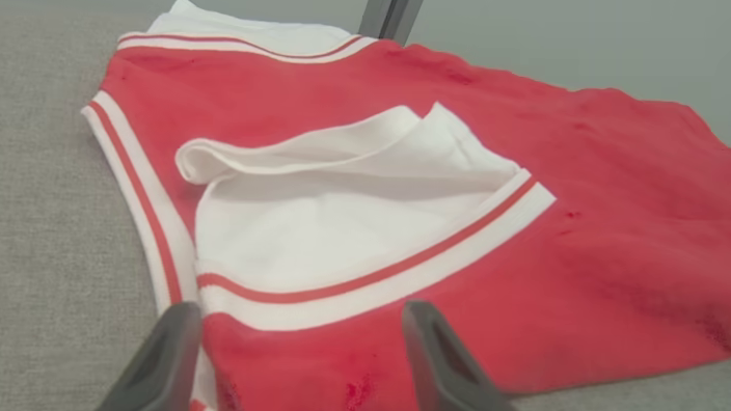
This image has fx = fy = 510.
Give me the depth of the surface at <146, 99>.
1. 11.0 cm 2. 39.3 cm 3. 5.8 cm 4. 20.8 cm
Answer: 4. 20.8 cm
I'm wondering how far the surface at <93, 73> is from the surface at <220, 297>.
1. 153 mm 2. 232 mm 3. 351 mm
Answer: 1. 153 mm
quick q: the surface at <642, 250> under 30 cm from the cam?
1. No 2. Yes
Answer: 2. Yes
